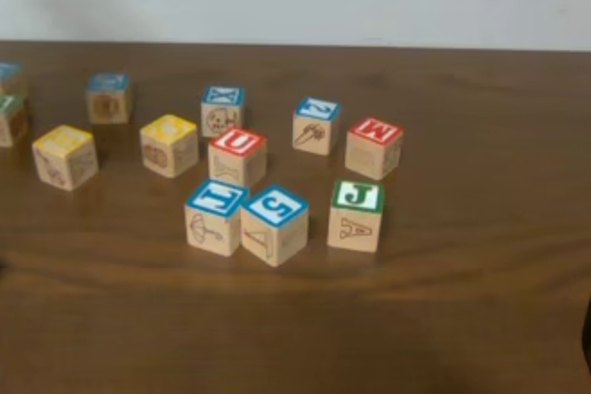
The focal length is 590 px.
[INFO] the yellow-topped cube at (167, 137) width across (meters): 0.038
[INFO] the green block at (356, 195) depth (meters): 0.354
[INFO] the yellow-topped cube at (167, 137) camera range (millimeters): 405
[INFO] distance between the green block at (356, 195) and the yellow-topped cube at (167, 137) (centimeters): 13.8
